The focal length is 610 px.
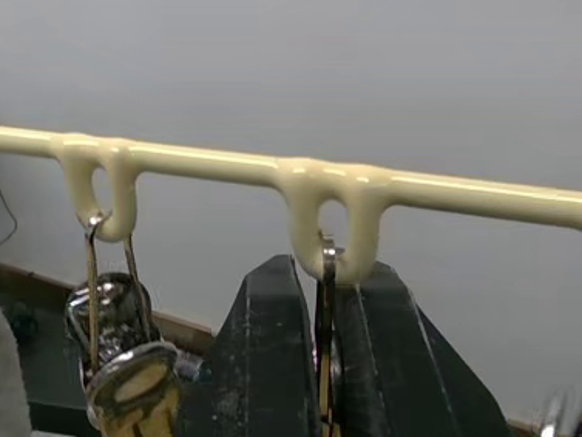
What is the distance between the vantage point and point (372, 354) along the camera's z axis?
2.84 inches

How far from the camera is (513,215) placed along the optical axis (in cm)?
8.3

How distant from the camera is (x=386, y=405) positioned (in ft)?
0.21

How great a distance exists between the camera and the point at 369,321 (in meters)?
0.08

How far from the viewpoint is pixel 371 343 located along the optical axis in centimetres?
7.3

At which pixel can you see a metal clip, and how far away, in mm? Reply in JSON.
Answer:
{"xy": [324, 304], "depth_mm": 88}

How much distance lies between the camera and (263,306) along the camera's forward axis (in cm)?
7.9

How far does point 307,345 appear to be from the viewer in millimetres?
73

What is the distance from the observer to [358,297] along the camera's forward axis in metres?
0.08

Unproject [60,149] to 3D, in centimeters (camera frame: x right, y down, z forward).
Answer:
(-3.9, -1.2, 10.1)
